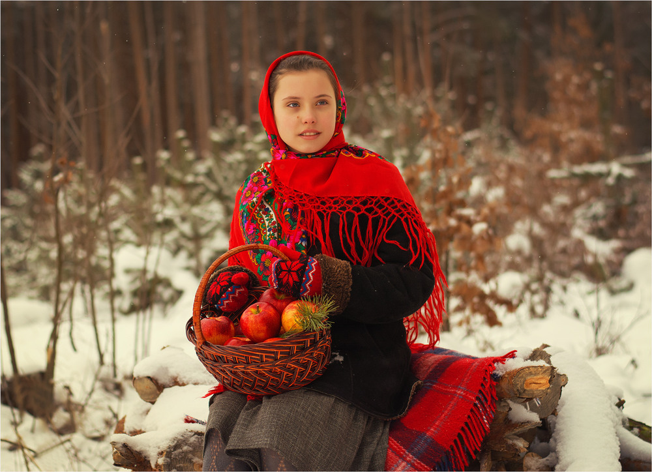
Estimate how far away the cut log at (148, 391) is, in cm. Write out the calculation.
Opposite edges: (133, 378), (159, 395)
Real size: about 16.4 cm
Apparent size = sqrt((159 - 133)^2 + (395 - 378)^2) = 31 px
Focal length: about 480 px
Depth = focal length * real size / apparent size = 480 * 16.4 / 31 = 253.9 cm
